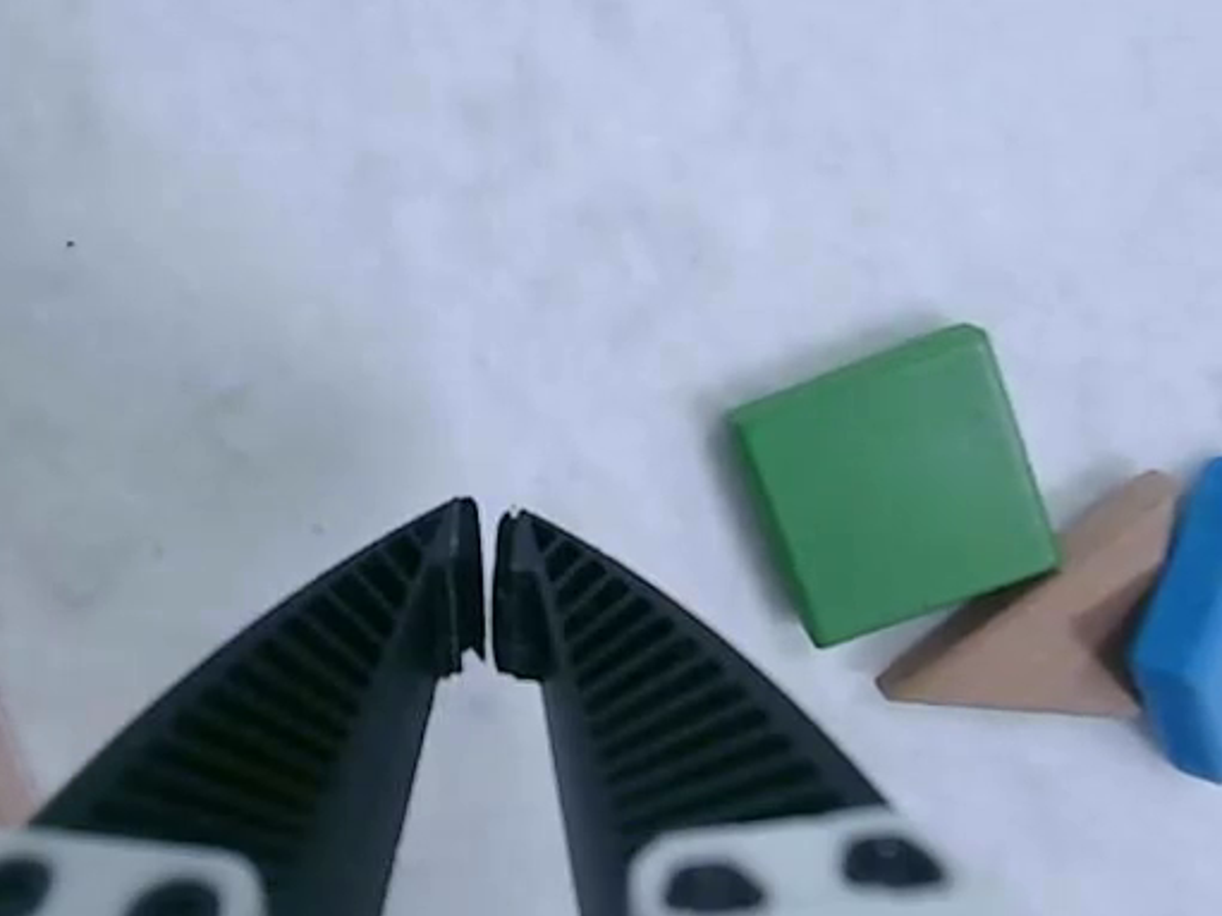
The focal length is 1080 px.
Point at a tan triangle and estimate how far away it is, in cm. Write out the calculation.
Location: (1046, 632)
Opposite edges: (1030, 585), (1135, 715)
Size in pixels = sqrt((1135 - 1030)^2 + (715 - 585)^2) = 167 px
Physical size ≈ 2.6 cm
Depth = focal length * physical size / size in pixels = 1080 * 2.6 / 167 = 16.8 cm
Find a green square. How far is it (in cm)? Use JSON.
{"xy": [890, 484], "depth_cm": 15.4}
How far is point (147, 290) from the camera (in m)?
0.17
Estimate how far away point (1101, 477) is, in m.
0.16
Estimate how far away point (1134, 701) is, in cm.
16.1
